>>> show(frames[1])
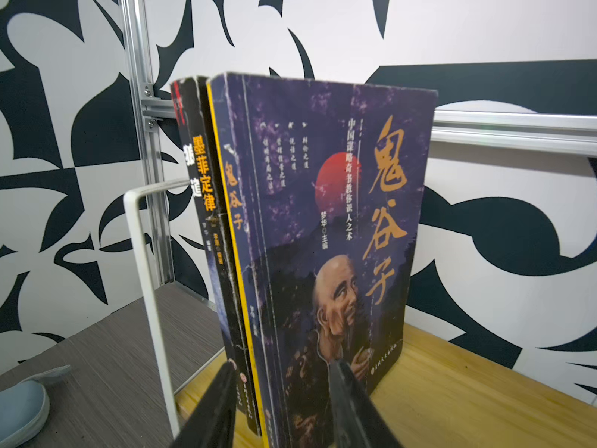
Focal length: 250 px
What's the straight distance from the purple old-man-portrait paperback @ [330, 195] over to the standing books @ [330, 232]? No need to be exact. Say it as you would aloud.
twenty-one millimetres
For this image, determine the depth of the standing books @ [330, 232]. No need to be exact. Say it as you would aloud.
one hundred fifty-one millimetres
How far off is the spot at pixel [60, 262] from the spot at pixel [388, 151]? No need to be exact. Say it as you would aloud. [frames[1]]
six hundred thirty millimetres
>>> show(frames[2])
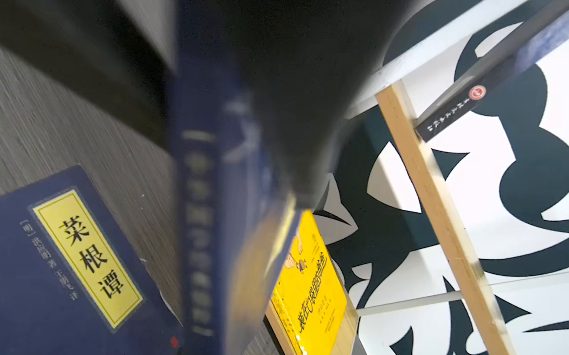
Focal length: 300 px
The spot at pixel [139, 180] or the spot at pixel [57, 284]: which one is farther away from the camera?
the spot at pixel [139, 180]
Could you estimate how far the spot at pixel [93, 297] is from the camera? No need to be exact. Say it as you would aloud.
one hundred seventy millimetres
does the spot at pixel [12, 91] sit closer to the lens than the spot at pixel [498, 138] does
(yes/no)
yes
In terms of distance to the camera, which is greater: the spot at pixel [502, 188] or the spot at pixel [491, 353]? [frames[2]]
the spot at pixel [502, 188]
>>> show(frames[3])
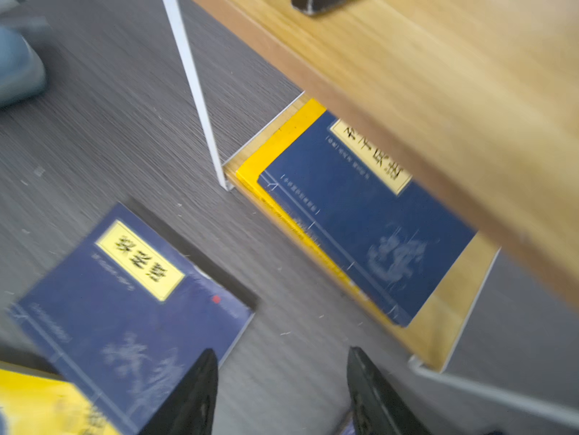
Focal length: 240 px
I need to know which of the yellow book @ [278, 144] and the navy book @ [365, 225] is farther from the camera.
the yellow book
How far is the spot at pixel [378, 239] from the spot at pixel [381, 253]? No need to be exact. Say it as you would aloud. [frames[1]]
twelve millimetres
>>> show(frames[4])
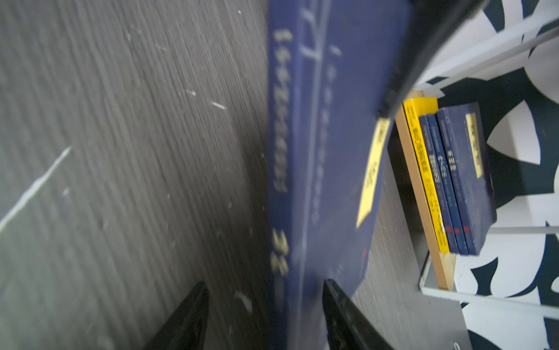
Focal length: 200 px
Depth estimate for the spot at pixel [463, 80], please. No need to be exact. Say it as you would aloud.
four hundred twenty-one millimetres
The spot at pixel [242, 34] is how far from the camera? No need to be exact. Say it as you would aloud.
one hundred fifty-one millimetres
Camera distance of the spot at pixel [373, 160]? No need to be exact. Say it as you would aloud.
one hundred fourteen millimetres
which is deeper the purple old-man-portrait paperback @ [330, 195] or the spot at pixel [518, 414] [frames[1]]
the spot at pixel [518, 414]
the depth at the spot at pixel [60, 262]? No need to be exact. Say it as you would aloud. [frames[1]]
four hundred seventy-seven millimetres
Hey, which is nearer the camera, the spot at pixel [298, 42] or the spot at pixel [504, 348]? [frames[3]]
the spot at pixel [298, 42]
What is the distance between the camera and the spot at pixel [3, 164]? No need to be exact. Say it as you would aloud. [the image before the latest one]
two hundred seventy millimetres
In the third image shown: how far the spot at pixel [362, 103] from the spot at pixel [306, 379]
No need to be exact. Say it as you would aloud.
two hundred forty-six millimetres
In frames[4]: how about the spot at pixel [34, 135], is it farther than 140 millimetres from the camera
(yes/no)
no
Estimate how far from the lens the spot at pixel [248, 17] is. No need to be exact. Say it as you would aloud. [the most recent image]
one hundred fifty-seven millimetres
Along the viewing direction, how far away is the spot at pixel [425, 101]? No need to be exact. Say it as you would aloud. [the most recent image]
three hundred three millimetres
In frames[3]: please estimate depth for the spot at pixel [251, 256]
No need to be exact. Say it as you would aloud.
two hundred seventy-eight millimetres
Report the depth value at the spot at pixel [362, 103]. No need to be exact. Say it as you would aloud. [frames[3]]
ninety-five millimetres
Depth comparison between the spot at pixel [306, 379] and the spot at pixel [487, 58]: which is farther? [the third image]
the spot at pixel [306, 379]
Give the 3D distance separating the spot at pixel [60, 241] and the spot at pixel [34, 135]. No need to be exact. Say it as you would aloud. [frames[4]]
thirty-eight millimetres
